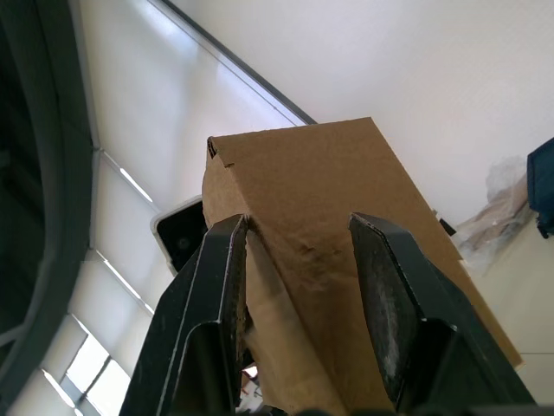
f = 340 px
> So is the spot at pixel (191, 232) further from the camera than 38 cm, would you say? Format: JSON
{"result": false}
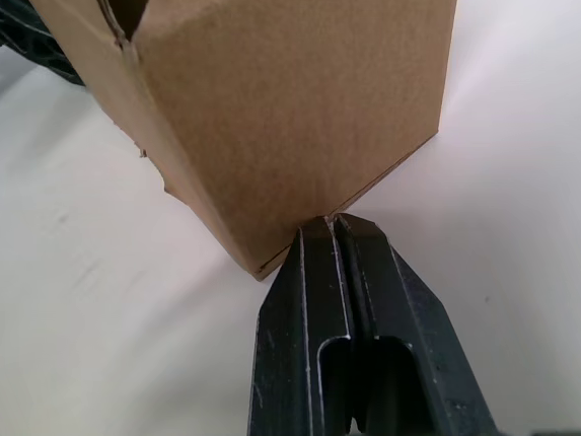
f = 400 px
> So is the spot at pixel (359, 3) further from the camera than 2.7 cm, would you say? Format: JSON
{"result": true}
